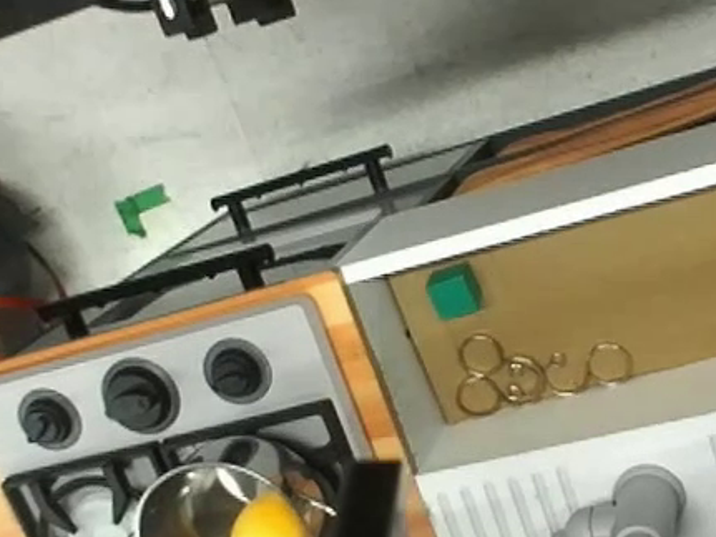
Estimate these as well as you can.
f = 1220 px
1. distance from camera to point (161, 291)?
102.2 cm
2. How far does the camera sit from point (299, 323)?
87.6 cm
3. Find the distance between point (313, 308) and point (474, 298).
12.4 cm
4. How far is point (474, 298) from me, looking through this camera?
91.5 cm
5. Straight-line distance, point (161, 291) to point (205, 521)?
20.8 cm
